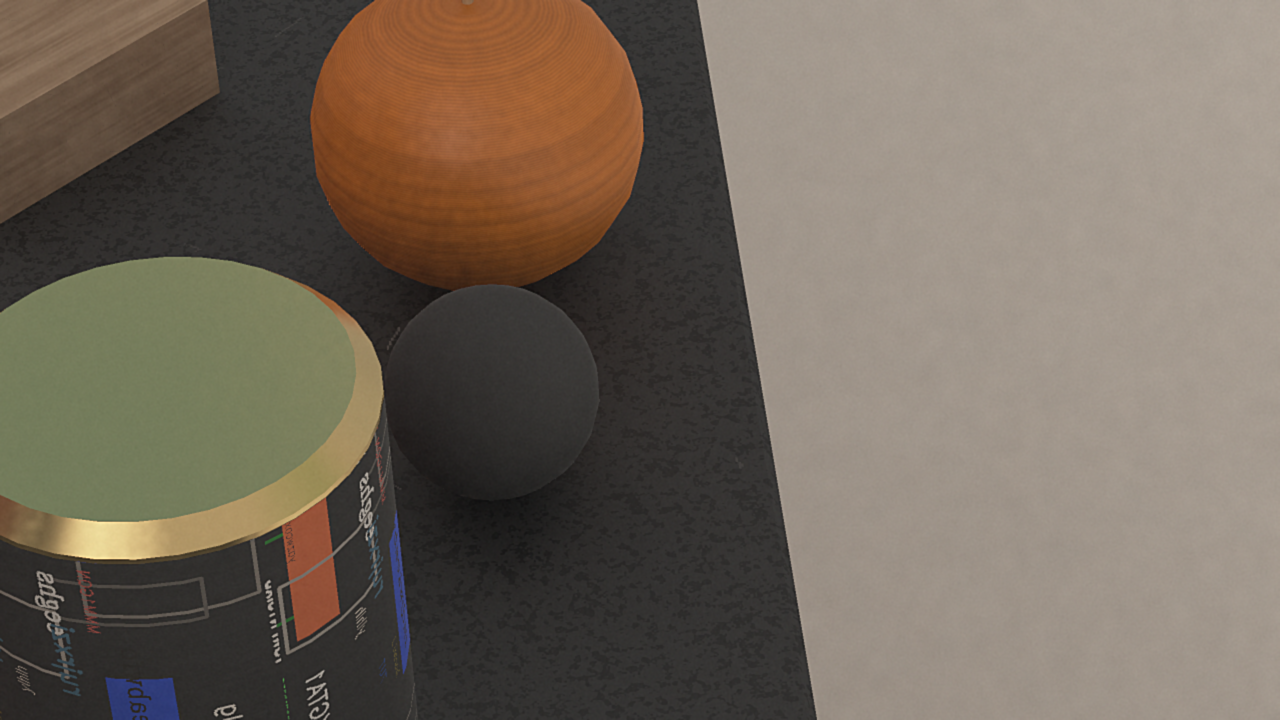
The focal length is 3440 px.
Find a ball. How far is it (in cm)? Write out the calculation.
Location: (491, 392)
Edge pixels: (491, 284), (491, 499)
Size in the image = 499 - 284 = 215 px
Actual size ≈ 4.2 cm
Distance = focal length × actual size / size in the image = 3440 × 4.2 / 215 = 67.2 cm
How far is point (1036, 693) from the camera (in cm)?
160.2
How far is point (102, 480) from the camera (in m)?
0.533
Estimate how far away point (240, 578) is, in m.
0.532
